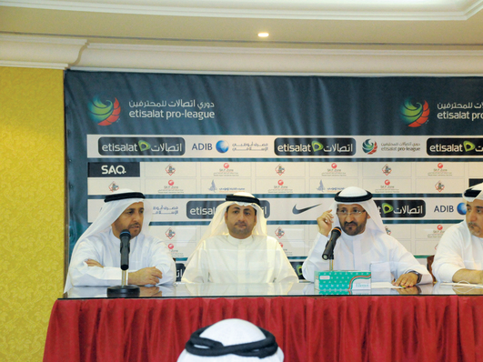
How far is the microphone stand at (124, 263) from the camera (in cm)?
431.9
